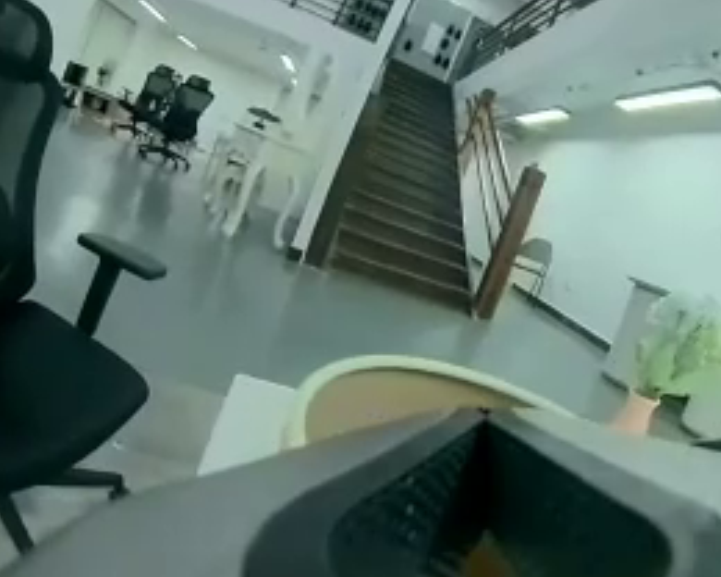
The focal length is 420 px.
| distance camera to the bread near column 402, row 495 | no bread visible |
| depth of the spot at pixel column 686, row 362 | 43cm |
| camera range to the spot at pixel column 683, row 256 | 252cm |
